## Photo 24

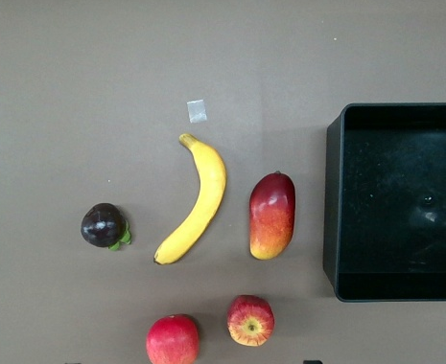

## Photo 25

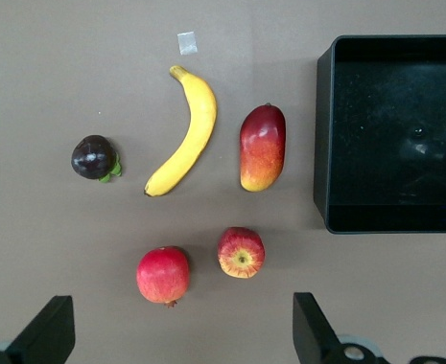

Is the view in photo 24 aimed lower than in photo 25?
No.
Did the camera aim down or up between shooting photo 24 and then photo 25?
Down.
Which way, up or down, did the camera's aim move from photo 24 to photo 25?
Down.
